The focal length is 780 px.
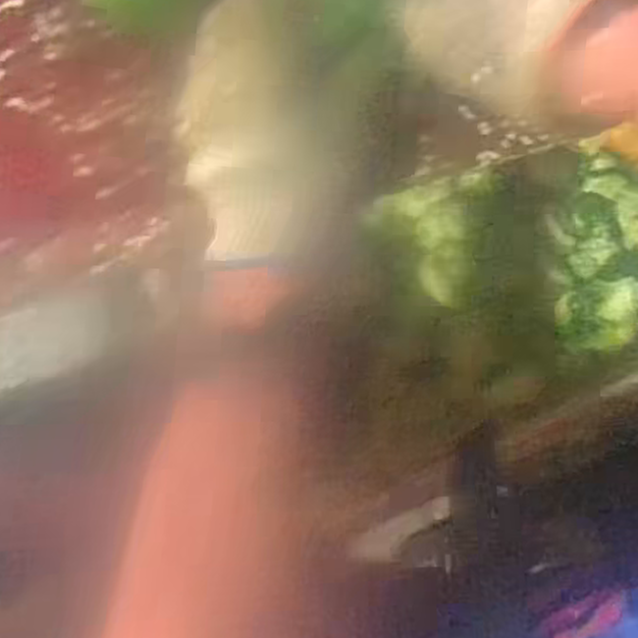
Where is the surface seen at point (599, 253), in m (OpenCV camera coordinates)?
(0.239, -0.056, 0.637)

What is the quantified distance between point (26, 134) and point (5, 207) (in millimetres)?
43

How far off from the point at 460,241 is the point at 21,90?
0.35 meters

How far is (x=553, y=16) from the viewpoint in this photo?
266mm

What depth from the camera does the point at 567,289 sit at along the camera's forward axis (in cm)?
61.0

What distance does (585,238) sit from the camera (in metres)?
0.64

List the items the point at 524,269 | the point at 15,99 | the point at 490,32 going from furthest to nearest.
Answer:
the point at 524,269 → the point at 15,99 → the point at 490,32

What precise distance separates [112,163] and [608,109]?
0.29m

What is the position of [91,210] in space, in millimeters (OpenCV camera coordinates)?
(-126, -64, 459)

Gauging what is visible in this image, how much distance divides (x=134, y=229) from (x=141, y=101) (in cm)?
7.4

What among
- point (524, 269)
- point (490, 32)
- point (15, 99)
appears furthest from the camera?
point (524, 269)

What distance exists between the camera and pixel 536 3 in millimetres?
269

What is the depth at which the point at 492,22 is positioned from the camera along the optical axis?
0.920 ft

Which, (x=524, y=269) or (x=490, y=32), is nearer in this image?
(x=490, y=32)

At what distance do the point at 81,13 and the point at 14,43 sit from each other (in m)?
0.04

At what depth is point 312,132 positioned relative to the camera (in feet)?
1.25

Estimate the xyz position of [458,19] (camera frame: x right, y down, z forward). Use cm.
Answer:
(5.6, -12.1, 29.6)

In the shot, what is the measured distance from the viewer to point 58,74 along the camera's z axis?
0.46 m

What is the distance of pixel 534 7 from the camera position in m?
0.27

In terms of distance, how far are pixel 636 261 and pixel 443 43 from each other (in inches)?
15.41

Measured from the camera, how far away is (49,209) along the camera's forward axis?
1.518 ft
